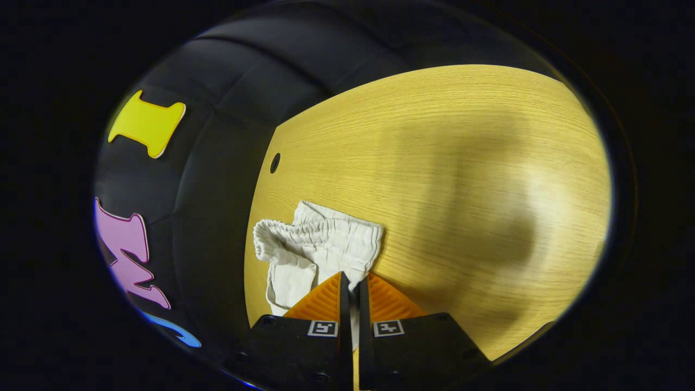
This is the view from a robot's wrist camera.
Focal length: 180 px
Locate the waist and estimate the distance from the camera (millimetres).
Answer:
(318, 237), 167 mm
